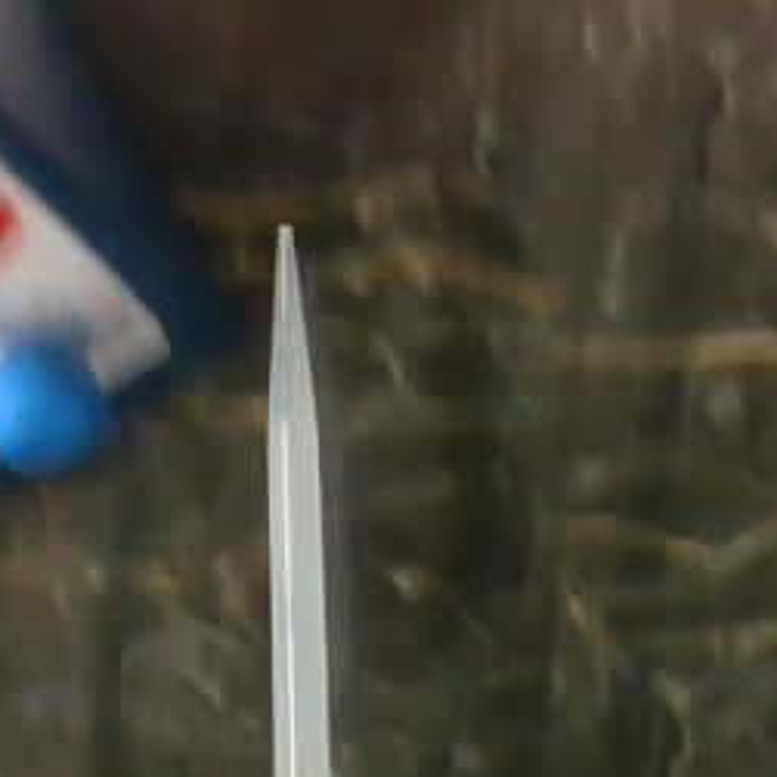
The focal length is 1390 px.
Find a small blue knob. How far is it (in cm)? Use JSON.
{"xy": [41, 400], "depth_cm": 24.5}
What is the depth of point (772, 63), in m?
0.31
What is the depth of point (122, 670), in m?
0.33
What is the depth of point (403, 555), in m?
0.32
